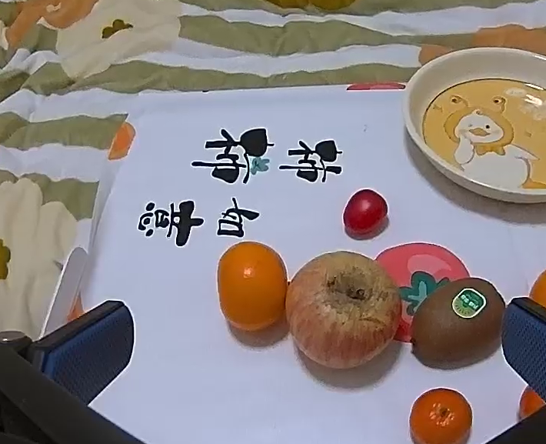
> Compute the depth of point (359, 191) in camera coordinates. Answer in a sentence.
Point (359, 191) sits 431 millimetres from the camera.
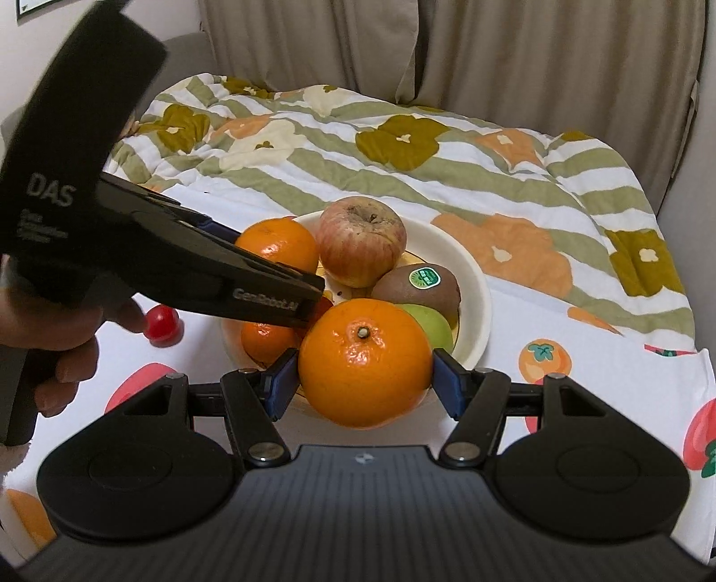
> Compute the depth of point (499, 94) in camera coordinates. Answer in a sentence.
Point (499, 94) sits 1008 millimetres from the camera.
